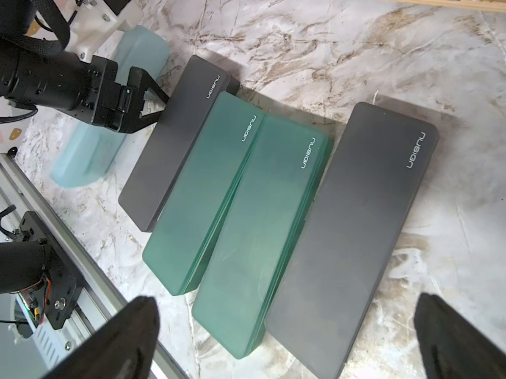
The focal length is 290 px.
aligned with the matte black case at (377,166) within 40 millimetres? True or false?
False.
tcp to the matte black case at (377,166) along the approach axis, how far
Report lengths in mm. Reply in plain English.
In the pointing direction, the distance still to close between the jaws and the matte black case at (377,166) is 131 millimetres.
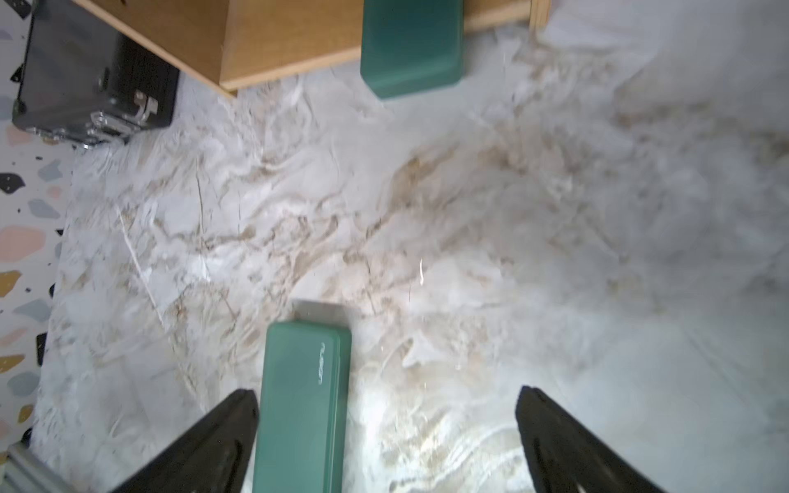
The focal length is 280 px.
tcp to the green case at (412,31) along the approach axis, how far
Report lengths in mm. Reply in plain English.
In the pointing direction, the distance still to close between the jaws and the green case at (412,31) is 168 millimetres.
